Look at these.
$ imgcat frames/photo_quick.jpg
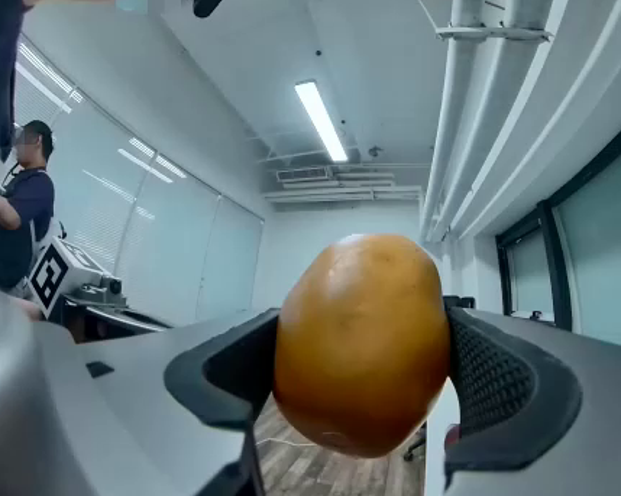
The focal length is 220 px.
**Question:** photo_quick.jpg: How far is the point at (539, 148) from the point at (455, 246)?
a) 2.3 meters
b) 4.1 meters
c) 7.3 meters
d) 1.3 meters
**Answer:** a

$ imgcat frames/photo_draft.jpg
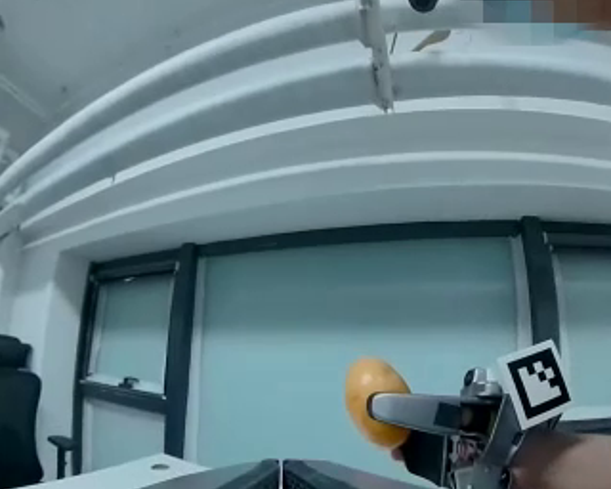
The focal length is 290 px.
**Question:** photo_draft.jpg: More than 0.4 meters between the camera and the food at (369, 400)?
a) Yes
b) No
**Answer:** b

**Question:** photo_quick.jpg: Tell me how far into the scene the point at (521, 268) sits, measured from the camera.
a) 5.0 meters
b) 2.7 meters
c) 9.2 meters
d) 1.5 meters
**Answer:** d

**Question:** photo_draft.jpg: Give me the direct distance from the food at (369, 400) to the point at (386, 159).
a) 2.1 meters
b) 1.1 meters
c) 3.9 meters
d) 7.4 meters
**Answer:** b

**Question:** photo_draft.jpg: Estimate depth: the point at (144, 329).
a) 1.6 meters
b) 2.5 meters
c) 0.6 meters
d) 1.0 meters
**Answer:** a

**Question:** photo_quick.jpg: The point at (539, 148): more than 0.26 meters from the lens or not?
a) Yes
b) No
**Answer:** a

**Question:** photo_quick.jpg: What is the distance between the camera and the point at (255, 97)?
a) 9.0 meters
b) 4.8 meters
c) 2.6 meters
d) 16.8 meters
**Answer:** c

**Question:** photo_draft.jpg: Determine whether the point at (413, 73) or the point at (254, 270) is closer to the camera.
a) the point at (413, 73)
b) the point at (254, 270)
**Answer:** a

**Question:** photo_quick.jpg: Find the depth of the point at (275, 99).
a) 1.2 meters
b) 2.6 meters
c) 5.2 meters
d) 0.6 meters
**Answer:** b

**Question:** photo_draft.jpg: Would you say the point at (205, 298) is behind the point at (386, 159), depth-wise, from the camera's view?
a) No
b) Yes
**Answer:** b

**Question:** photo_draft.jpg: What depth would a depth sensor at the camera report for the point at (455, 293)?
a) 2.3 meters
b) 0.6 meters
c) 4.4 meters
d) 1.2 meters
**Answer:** d

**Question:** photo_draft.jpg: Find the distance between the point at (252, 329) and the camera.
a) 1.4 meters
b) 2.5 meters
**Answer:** a

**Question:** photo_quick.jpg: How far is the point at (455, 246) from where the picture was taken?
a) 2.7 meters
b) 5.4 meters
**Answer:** a

